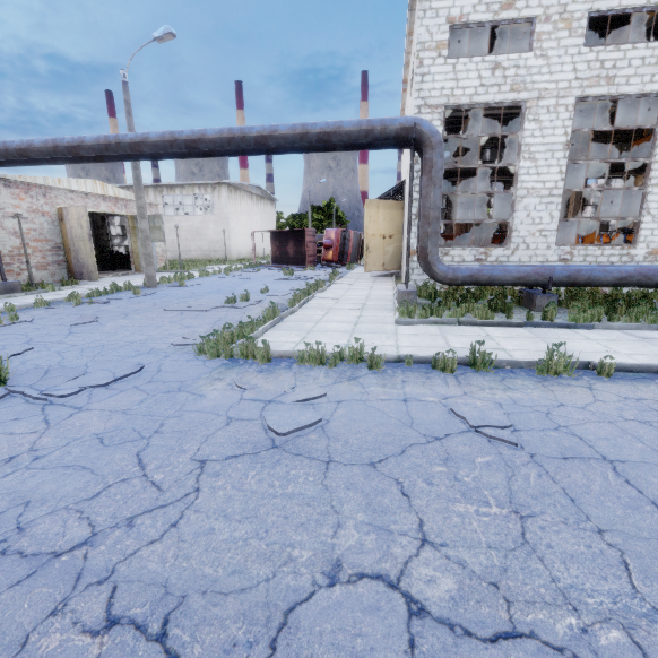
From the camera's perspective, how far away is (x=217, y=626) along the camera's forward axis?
1.91m

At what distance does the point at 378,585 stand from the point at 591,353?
20.9ft

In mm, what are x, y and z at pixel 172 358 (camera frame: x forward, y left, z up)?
(6510, 2805, -545)

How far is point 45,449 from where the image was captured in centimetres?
364

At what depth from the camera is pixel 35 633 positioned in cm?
189

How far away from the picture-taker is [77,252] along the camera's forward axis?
19.7m

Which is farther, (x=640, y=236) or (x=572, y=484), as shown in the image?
(x=640, y=236)

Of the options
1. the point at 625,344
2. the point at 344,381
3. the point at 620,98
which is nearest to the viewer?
the point at 344,381

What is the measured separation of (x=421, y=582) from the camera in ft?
7.02

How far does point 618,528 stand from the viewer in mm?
2527

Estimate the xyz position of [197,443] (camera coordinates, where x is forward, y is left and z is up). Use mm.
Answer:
(3710, 1353, -1185)

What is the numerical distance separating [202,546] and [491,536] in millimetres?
1985

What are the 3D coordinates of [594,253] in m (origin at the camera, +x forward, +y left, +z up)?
(13.88, -10.21, 2.88)

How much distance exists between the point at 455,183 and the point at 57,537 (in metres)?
33.7

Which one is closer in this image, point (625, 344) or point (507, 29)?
point (625, 344)

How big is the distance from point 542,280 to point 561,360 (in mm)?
5856

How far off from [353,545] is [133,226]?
27.8 metres

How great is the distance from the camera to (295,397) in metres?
4.75

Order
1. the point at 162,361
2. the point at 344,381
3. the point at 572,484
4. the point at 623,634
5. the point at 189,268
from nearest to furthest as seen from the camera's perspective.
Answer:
the point at 623,634, the point at 572,484, the point at 344,381, the point at 162,361, the point at 189,268

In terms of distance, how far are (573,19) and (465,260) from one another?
849cm

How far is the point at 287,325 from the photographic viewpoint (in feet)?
30.0

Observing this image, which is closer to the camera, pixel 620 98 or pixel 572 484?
pixel 572 484

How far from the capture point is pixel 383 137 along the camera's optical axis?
10267mm
